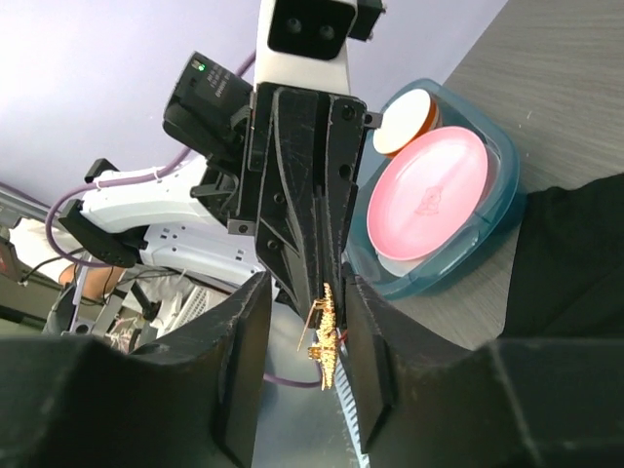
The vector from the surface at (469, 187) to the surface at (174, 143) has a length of 54.3 centimetres.
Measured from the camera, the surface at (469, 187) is 46.3 centimetres away.
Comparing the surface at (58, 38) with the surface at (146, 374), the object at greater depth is the surface at (58, 38).
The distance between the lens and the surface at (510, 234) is 44.2 centimetres.
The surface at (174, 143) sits 73.0 centimetres from the camera.
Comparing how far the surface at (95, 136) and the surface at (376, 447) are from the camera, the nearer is the surface at (376, 447).
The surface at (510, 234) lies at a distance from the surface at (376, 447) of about 42.9 centimetres.
